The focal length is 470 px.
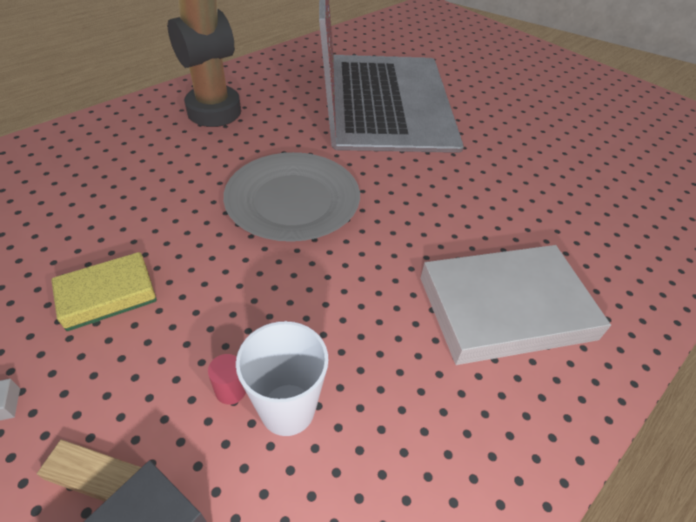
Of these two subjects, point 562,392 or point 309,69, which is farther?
point 309,69

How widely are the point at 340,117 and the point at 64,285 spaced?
523 mm

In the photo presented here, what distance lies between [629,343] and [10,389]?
0.69m

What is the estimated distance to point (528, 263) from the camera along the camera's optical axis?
61.0 centimetres

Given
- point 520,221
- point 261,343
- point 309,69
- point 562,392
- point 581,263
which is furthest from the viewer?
point 309,69

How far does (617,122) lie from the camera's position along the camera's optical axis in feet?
3.01

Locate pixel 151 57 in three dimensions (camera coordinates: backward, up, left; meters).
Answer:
(-2.483, 1.062, 1.025)

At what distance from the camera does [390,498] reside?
44.6 centimetres

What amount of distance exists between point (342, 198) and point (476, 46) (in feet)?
2.13

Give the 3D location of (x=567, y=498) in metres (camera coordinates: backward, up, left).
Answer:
(-0.454, -0.227, -0.210)

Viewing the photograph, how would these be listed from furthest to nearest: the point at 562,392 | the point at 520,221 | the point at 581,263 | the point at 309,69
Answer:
the point at 309,69
the point at 520,221
the point at 581,263
the point at 562,392

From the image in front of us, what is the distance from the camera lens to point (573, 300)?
57.3 cm

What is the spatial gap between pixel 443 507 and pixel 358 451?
0.09 metres

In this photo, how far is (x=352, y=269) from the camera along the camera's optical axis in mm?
633

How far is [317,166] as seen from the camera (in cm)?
75.9

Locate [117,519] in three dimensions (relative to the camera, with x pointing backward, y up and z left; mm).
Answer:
(-369, -201, 180)

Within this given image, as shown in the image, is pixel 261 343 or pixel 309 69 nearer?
pixel 261 343

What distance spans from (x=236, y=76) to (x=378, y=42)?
0.35 m

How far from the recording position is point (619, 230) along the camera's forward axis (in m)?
0.71

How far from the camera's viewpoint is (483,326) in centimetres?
54.1

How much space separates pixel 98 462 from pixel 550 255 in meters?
0.56

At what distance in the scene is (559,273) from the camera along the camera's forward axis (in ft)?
1.97

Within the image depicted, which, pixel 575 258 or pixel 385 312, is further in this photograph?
pixel 575 258
